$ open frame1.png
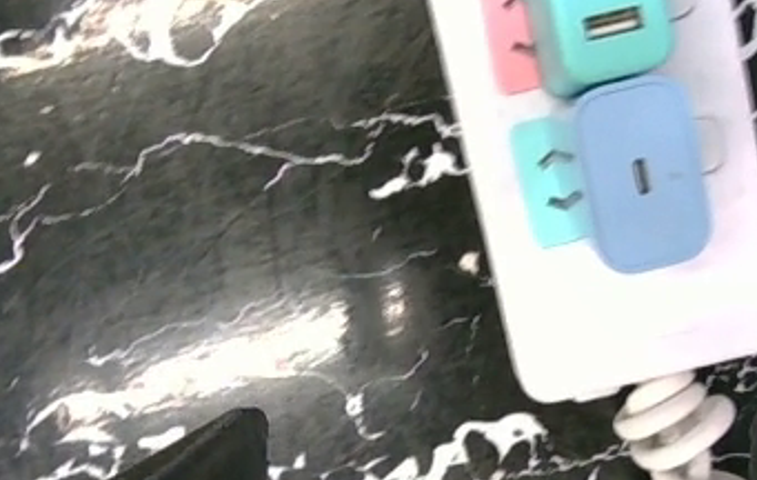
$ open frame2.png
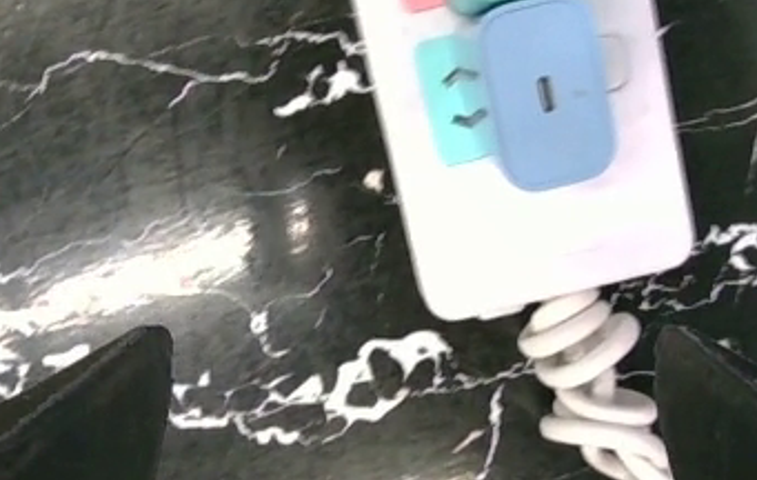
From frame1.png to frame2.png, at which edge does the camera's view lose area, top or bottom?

top

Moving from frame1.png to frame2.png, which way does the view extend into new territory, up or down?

down

